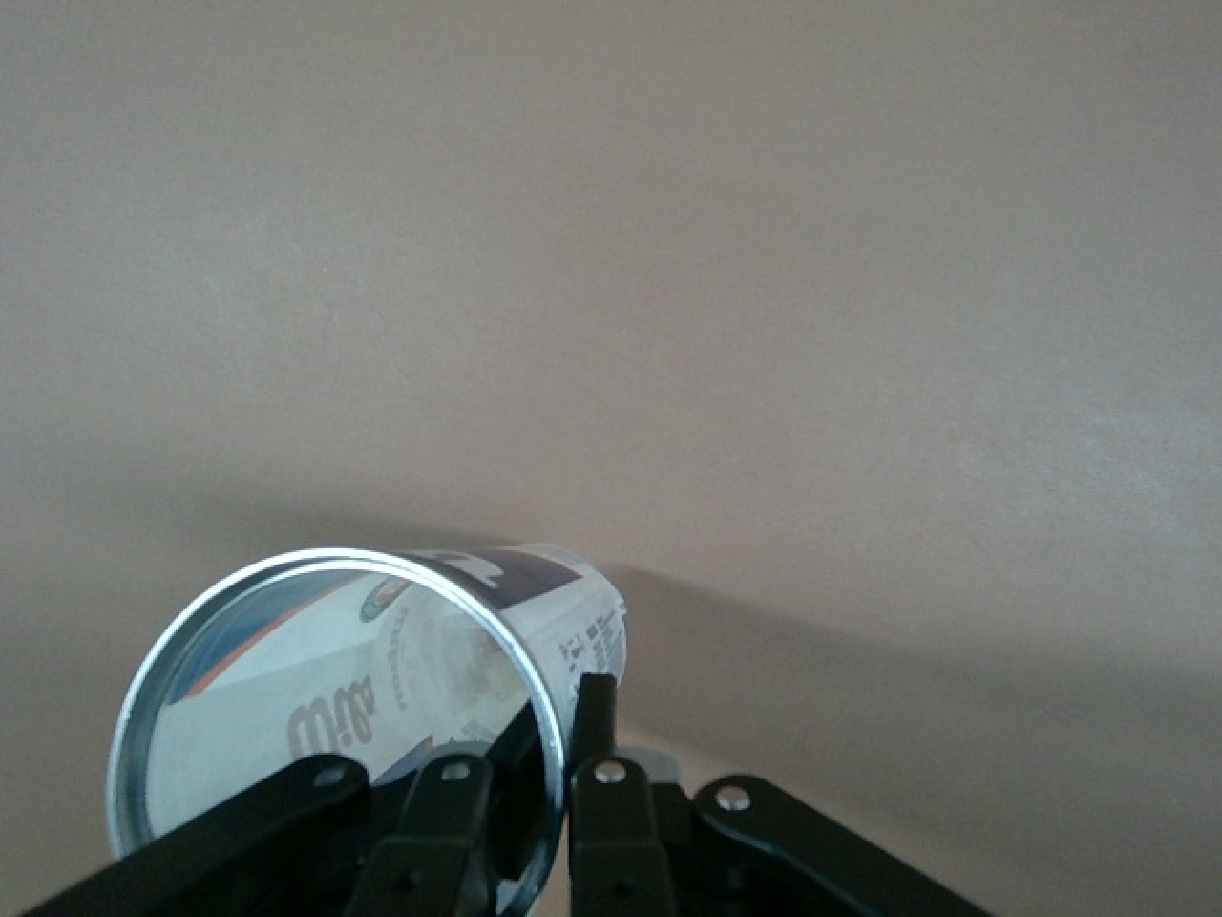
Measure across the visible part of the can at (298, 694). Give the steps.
True size ~ 8.3 cm
Opposite edges: (138, 670), (567, 735)
Size in the image = sqrt((567 - 138)**2 + (735 - 670)**2) = 434 px
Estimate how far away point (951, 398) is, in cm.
34.6
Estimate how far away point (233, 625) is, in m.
0.16
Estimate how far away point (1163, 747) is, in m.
0.34
